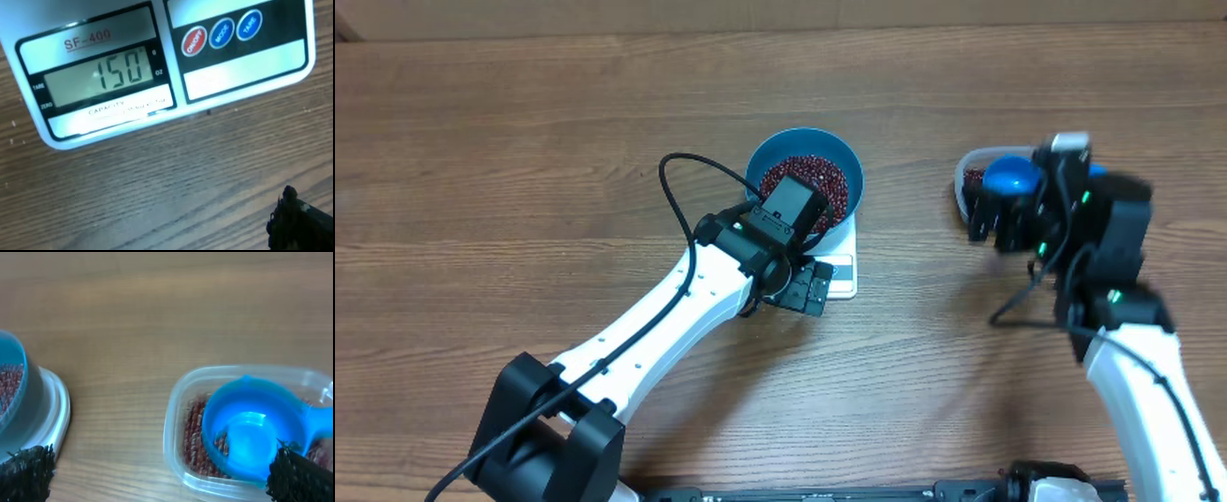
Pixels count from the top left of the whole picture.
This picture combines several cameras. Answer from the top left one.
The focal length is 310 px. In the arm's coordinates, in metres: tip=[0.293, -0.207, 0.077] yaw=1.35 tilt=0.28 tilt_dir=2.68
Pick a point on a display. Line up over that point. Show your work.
Display: at (116, 73)
Where the gripper would land: (124, 133)
Gap right in the image ≈ -0.005 m
Gap up in the image ≈ 0.038 m
Image right, in the arm's axes = (cos(yaw), sin(yaw)) = (cos(1.35), sin(1.35)) = (0.219, 0.976)
Image up, in the arm's axes = (-sin(yaw), cos(yaw)) = (-0.976, 0.219)
Move = gap right × image right + gap up × image up = -0.005 × (0.219, 0.976) + 0.038 × (-0.976, 0.219) = (-0.038, 0.003) m
Goal = tip + move = (0.293, -0.207) + (-0.038, 0.003) = (0.255, -0.204) m
Length of the move = √((-0.038)² + 0.003²) = 0.038 m
Lined up to begin with (within 0.02 m)? 0.038 ≥ 0.02, so no
